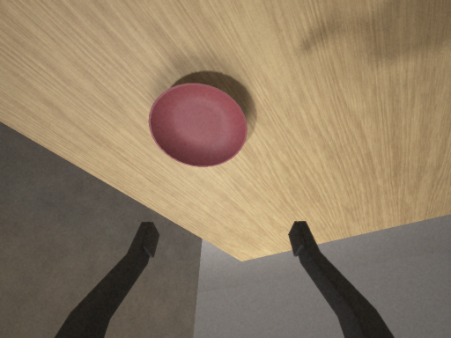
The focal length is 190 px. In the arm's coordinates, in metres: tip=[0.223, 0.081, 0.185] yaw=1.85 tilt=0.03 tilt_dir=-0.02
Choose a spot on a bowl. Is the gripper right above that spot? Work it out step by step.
Bowl: pixel (197, 125)
Where the gripper would land: (224, 95)
Error right in the image ≈ -0.045 m
Error up in the image ≈ -0.059 m
Image right, in the arm's axes = (cos(yaw), sin(yaw)) = (cos(1.85), sin(1.85)) = (-0.276, 0.961)
Image up, in the arm's axes = (-sin(yaw), cos(yaw)) = (-0.961, -0.276)
Move = error right × image right + error up × image up = -0.045 × (-0.276, 0.961) + (-0.059) × (-0.961, -0.276) = (0.069, -0.027) m
New position = tip + move = (0.223, 0.081) + (0.069, -0.027) = (0.292, 0.054) m
Distance to move = √(0.069² + (-0.027)²) = 0.074 m
Lined up (within 0.02 m)? 0.074 ≥ 0.02, so no
